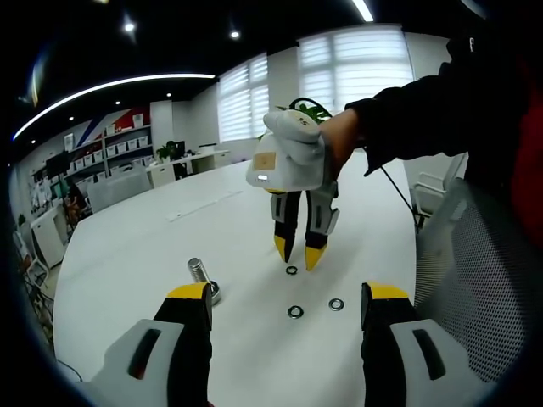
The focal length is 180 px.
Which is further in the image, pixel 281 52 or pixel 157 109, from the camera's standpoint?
pixel 157 109

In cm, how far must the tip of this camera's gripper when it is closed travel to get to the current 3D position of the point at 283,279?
13.9

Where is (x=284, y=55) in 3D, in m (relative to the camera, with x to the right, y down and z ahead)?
(0.036, -2.731, 2.376)

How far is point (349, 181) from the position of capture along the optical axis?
71.3 centimetres

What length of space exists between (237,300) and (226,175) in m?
0.86

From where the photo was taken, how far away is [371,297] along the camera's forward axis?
0.270 feet

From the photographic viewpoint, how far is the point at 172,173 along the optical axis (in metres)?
2.44

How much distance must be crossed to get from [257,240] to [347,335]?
0.24m

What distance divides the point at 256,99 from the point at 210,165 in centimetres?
163.5

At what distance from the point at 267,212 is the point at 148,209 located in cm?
48.8

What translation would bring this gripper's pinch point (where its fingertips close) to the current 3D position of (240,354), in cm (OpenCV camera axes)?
(-4.8, 9.5, 2.2)

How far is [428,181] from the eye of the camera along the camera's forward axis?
1232mm

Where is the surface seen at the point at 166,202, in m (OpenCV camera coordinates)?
(-0.461, -0.021, 0.608)

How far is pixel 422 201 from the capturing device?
1.07 meters

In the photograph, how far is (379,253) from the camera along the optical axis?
0.28m

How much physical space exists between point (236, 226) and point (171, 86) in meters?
5.82

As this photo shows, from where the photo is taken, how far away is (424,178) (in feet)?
4.18

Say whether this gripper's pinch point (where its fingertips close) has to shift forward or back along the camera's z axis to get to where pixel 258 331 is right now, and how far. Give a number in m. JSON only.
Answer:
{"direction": "forward", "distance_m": 0.052}

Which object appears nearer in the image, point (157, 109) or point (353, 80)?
point (353, 80)

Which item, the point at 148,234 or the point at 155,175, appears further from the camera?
the point at 155,175

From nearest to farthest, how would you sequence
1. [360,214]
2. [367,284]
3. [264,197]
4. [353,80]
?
[367,284] → [360,214] → [264,197] → [353,80]

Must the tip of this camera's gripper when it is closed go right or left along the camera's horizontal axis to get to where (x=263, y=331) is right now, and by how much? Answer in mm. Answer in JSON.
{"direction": "left", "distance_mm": 25}

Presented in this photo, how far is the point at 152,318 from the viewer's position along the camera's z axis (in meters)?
0.16

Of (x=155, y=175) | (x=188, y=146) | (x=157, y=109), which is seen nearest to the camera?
(x=155, y=175)

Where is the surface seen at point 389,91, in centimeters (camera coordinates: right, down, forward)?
(15.6, -17.0, 18.8)

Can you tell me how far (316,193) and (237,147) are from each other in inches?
158.24

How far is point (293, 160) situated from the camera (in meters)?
0.14
